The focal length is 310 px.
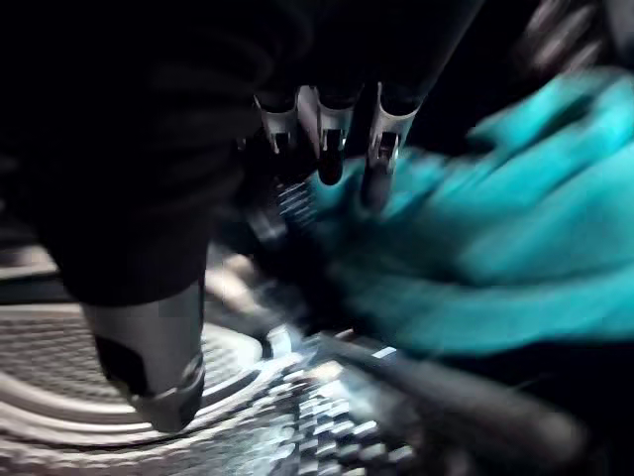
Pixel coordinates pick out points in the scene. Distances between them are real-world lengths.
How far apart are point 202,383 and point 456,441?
11.2 cm

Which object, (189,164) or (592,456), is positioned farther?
(592,456)

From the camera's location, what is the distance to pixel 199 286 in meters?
0.075

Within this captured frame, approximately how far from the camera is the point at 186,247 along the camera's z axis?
0.210ft

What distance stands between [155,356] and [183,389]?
0.017 metres

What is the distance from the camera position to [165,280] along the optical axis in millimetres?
64

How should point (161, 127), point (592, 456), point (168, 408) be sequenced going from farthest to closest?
1. point (592, 456)
2. point (168, 408)
3. point (161, 127)

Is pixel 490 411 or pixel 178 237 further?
pixel 490 411

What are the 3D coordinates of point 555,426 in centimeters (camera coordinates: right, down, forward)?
(9.4, 6.5, 11.5)

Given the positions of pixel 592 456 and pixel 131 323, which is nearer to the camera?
pixel 131 323

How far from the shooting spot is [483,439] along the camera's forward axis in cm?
12.5

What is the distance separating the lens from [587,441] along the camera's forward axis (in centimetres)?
11.6

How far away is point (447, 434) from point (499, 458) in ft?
0.066

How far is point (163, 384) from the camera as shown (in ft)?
0.260

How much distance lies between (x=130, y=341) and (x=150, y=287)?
0.052 ft

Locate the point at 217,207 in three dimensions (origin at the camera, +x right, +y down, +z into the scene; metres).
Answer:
(-0.018, -0.010, 0.067)

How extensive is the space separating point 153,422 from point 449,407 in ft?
0.319

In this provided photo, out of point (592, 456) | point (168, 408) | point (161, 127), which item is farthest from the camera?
point (592, 456)

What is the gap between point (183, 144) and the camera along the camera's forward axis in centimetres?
5.3

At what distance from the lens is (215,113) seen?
59mm

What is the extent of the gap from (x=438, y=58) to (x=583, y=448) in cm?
14.3

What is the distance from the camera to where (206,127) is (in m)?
0.056

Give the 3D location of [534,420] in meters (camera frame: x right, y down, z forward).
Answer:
(0.088, 0.063, 0.118)
